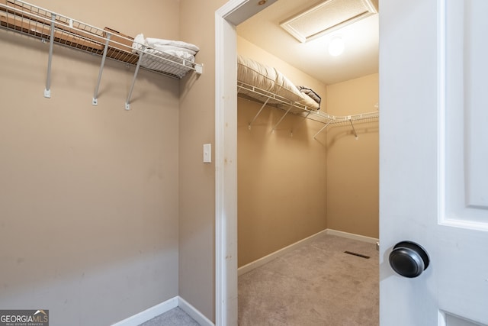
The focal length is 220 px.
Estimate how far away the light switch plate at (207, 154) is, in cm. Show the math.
Opposite edges: (207, 143), (207, 163)
Real span: about 12.9 cm
Apparent span = 163 - 143 = 20 px
Depth = focal length * real span / apparent span = 220 * 12.9 / 20 = 141.9 cm
